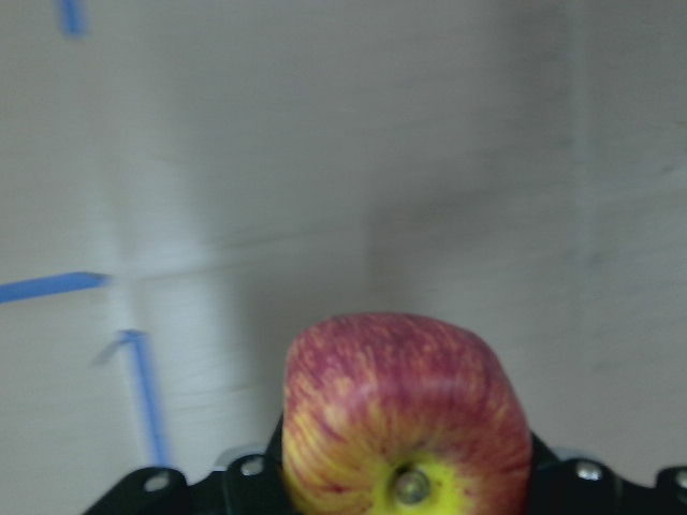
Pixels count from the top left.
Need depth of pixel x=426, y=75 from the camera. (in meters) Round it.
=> The estimated depth of pixel x=426, y=75 from the camera is 0.25 m.
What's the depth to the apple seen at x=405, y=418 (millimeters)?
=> From the viewpoint of this photo, the apple seen at x=405, y=418 is 106 mm away.
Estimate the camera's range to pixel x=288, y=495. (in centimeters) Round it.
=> From the lens, pixel x=288, y=495 is about 10 cm away.
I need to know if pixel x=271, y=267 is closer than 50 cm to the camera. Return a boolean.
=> true
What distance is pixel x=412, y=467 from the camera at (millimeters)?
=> From the viewpoint of this photo, pixel x=412, y=467 is 111 mm away.
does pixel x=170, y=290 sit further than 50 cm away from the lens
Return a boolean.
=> false
